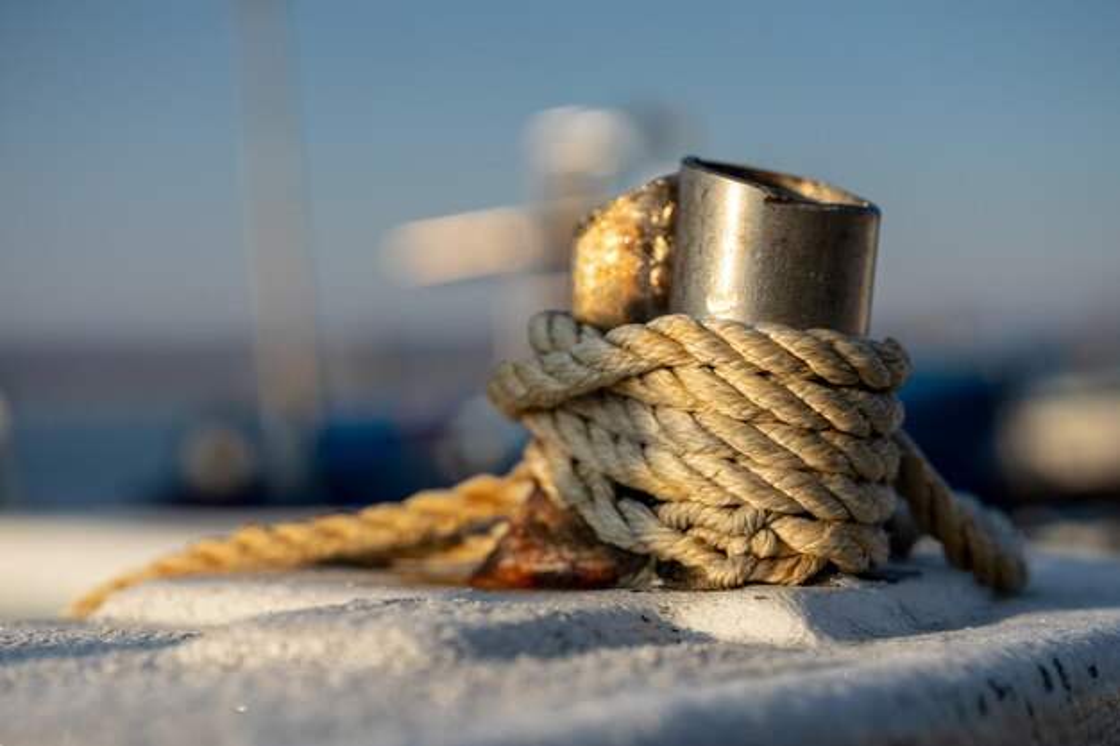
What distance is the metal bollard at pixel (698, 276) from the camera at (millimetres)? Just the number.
567
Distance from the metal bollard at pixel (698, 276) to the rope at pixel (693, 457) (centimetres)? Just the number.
5.7
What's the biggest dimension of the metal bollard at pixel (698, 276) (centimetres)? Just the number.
14.1
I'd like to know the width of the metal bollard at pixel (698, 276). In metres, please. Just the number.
0.084
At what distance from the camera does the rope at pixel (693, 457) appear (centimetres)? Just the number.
53.8
